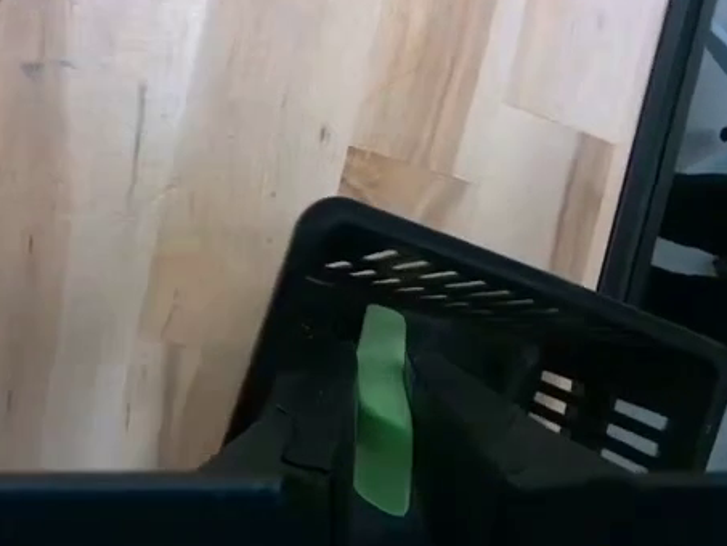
The range from the camera to point [166, 318] is thirteen centimetres.
The range from the camera to point [445, 140] is fifteen centimetres.
The range from the camera to point [591, 65] is seventeen centimetres.
The range from the camera to point [479, 227] is sixteen centimetres.
